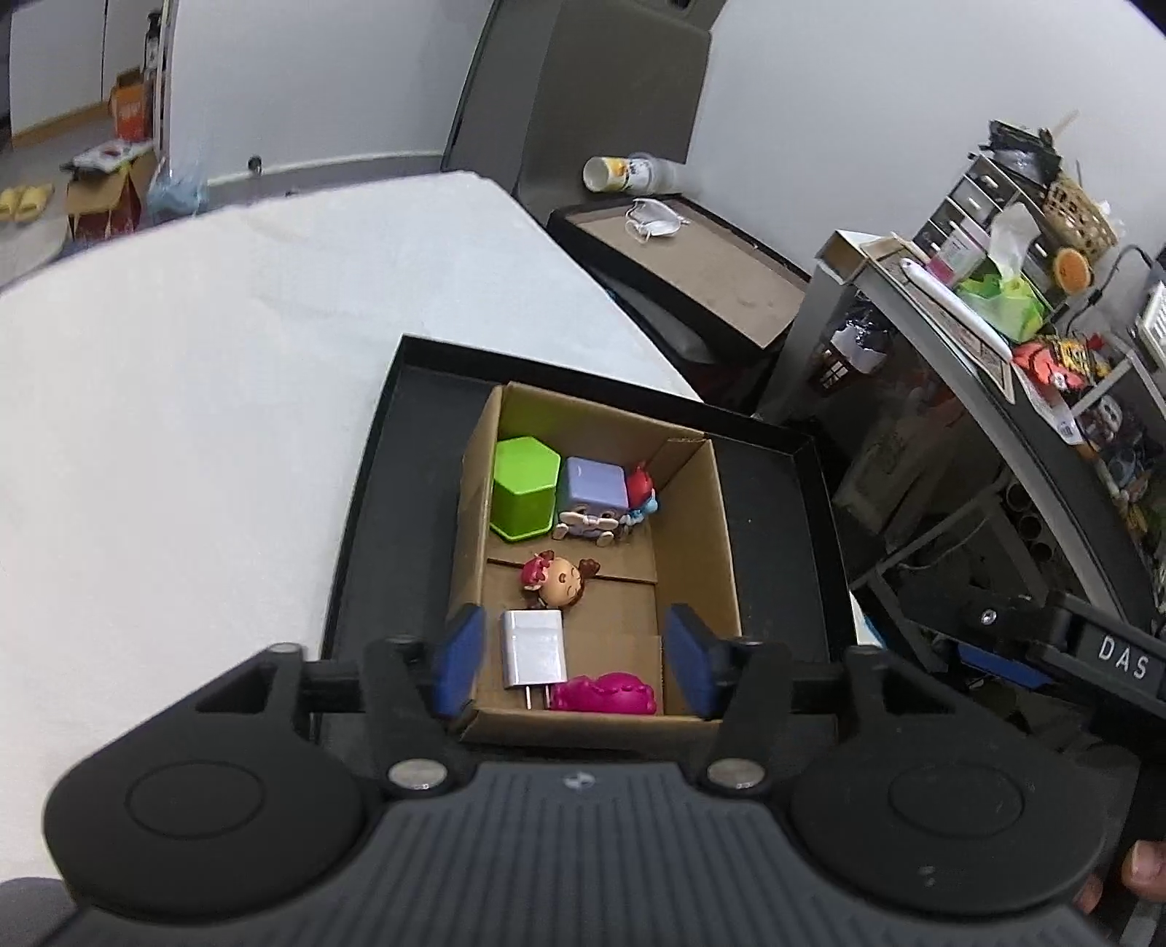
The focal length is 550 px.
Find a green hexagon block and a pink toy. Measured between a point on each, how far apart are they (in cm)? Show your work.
Green hexagon block: at (524, 465), depth ≈ 33.8 cm
Pink toy: at (617, 692), depth ≈ 29.5 cm
Offset across the image ≈ 14.2 cm
Depth offset = 33.8 − 29.5 = 4.3 cm
Distance = √(offset across the image² + depth offset²) = √(14.2² + 4.3²) = 14.8 cm
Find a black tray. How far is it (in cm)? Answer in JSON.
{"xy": [787, 560], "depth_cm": 45.8}
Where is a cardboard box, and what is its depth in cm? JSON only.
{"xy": [678, 557], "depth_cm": 36.4}
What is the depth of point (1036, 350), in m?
0.46
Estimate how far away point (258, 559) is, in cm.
30.3
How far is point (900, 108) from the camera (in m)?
0.59
